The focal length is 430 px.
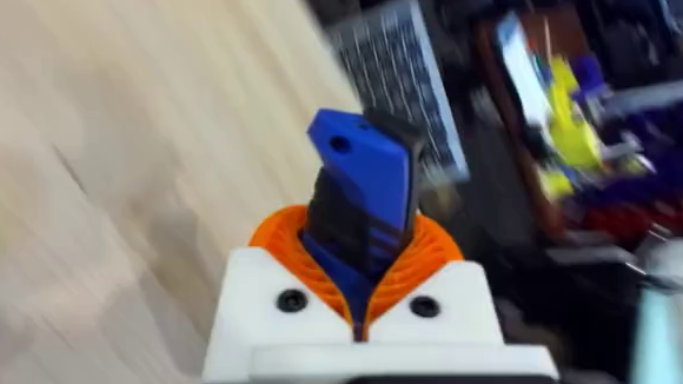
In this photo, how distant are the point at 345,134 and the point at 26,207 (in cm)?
19.6

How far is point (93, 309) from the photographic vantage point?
0.259 meters

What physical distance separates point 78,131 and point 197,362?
17.3cm

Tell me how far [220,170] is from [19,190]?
13.5 cm

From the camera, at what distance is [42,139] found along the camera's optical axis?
25.4cm

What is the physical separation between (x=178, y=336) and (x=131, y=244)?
0.071 meters

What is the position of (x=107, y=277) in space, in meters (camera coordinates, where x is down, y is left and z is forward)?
(0.053, 0.144, 0.267)

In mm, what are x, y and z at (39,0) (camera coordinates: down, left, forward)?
(-118, 187, 268)

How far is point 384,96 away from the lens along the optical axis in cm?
148.6

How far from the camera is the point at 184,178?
0.320m

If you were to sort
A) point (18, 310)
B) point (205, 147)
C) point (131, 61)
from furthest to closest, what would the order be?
1. point (205, 147)
2. point (131, 61)
3. point (18, 310)

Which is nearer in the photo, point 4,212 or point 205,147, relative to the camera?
point 4,212

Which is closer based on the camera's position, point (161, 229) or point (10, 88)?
point (10, 88)

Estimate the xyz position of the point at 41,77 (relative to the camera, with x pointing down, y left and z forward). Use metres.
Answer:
(-0.069, 0.179, 0.260)

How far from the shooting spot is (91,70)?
0.927 feet

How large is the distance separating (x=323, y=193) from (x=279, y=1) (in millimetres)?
339

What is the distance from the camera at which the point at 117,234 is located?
276 mm

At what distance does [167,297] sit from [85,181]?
9.2 centimetres

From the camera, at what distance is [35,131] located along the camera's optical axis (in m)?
0.252

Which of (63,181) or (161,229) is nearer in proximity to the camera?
(63,181)

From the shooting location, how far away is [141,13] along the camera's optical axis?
319mm

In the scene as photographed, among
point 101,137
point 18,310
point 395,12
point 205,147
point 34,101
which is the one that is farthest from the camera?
point 395,12

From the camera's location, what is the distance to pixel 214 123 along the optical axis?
0.350 metres
